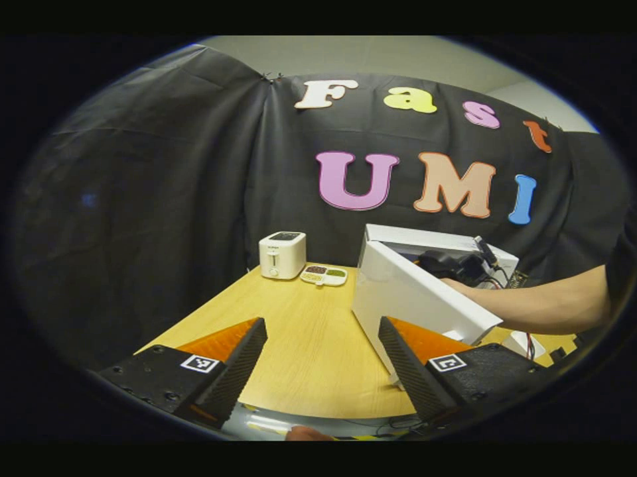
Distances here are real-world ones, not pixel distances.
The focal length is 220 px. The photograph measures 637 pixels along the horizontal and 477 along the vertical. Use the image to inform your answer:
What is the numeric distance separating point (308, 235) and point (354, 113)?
1.974 ft

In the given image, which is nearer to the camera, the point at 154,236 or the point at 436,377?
the point at 436,377

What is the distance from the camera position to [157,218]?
527 mm

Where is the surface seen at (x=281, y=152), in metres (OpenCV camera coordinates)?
(-0.154, -0.399, 0.794)

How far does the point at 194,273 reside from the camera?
704 millimetres

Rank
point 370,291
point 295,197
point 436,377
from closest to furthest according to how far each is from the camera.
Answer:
point 436,377
point 370,291
point 295,197

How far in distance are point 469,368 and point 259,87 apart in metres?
1.108

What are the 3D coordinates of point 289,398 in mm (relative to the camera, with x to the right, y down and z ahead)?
(-49, 291, 246)

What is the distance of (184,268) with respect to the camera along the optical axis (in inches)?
25.91

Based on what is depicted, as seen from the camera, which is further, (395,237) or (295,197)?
(295,197)

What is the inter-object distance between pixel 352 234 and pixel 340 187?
21.9cm

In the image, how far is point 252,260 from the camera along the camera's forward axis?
0.954 meters

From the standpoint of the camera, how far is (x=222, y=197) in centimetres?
75.6

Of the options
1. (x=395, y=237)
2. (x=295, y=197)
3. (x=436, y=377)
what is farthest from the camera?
(x=295, y=197)

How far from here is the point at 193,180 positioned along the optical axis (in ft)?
2.019

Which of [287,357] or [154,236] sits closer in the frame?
[287,357]

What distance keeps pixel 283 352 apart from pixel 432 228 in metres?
0.714

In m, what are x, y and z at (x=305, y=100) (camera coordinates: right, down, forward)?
(-0.058, -0.661, 0.714)

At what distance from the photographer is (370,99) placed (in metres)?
0.660

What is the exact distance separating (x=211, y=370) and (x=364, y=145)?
83.3 centimetres

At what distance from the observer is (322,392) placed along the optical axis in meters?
0.265

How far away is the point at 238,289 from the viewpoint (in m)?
0.602

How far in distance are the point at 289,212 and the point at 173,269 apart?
0.522 metres
